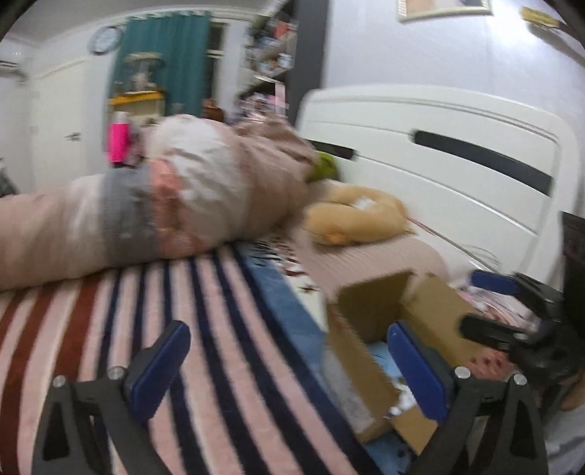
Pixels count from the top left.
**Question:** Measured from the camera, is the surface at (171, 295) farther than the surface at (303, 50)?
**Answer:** no

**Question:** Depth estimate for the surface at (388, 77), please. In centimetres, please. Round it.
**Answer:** Around 91cm.

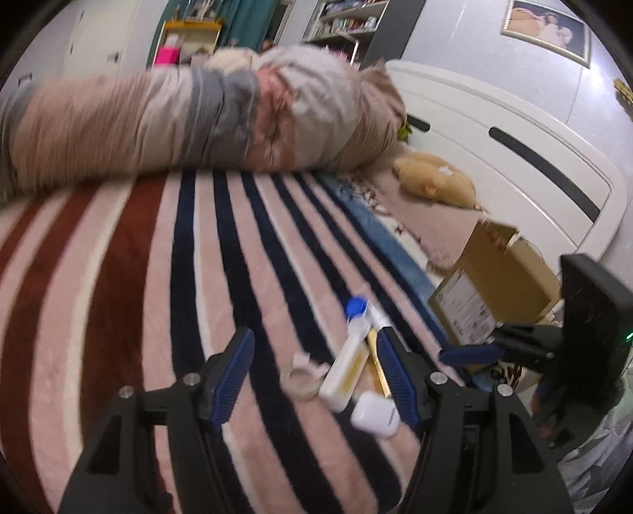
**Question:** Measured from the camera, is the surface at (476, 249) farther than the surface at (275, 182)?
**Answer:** no

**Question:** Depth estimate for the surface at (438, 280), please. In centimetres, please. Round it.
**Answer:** Around 44cm.

